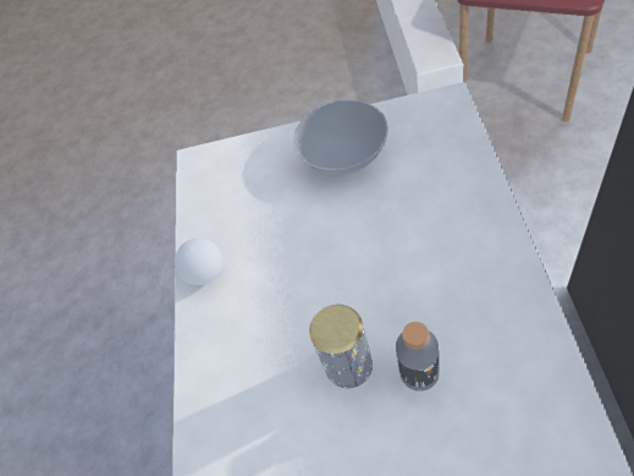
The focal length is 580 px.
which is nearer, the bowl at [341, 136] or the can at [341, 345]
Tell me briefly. The can, I think.
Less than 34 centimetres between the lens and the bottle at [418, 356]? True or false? false
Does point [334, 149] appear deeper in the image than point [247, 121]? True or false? false
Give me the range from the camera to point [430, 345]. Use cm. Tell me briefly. Roughly 69.1 centimetres from the viewpoint.
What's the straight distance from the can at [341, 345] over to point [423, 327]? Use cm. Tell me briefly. 9.8 centimetres or so.
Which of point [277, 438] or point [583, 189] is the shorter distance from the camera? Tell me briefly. Closer: point [277, 438]
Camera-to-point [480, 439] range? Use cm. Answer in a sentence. That's 71.3 centimetres.
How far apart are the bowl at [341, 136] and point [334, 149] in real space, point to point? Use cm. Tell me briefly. roughly 3.2 centimetres
